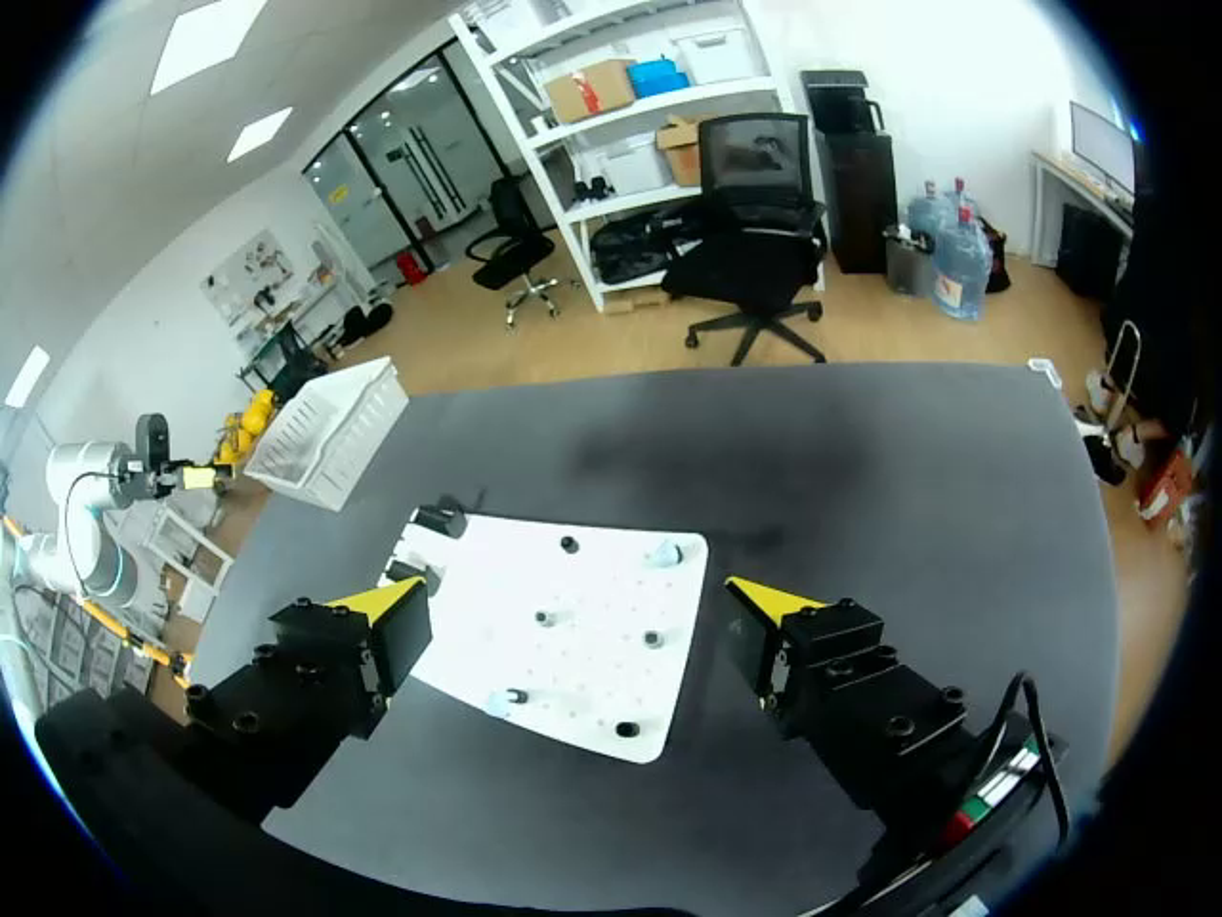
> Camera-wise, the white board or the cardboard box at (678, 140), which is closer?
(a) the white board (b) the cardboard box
(a)
